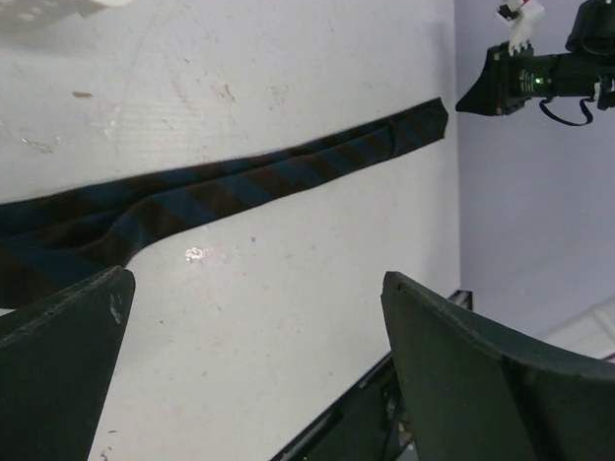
The fabric near <46, 239> is how far from the camera in cm? Leave out the unit.
25.0
left shift needed to align gripper with the fabric near <46, 239>? (Y/N)
Y
